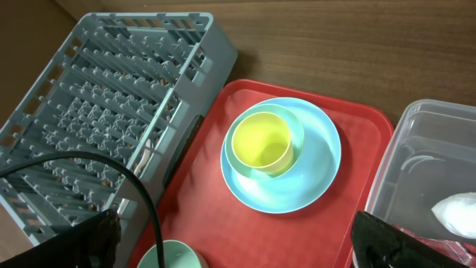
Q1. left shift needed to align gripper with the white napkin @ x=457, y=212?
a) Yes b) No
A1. b

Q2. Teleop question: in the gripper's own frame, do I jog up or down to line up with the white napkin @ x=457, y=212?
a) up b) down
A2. b

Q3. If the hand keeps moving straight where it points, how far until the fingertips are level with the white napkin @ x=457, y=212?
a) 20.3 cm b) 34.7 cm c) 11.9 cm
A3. c

